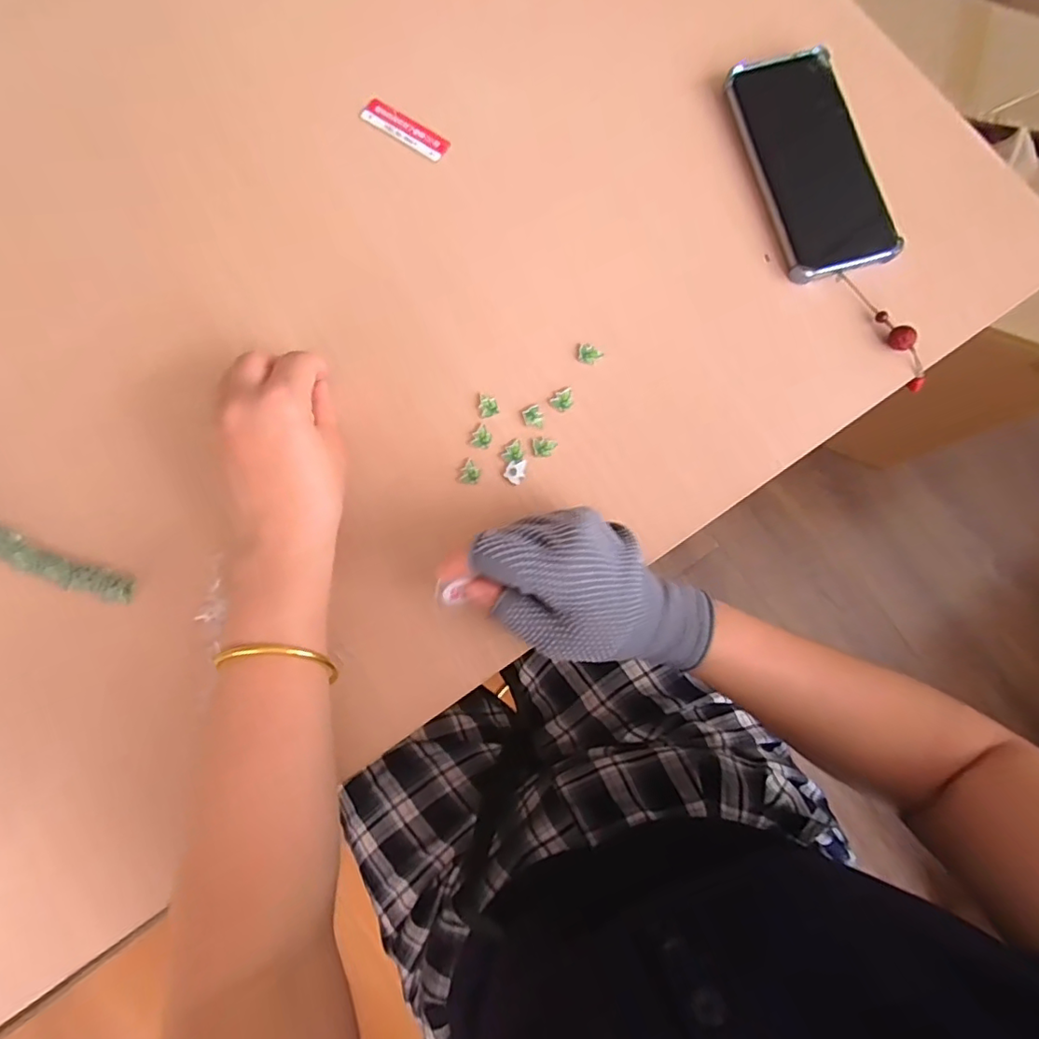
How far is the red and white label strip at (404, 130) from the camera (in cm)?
42.3
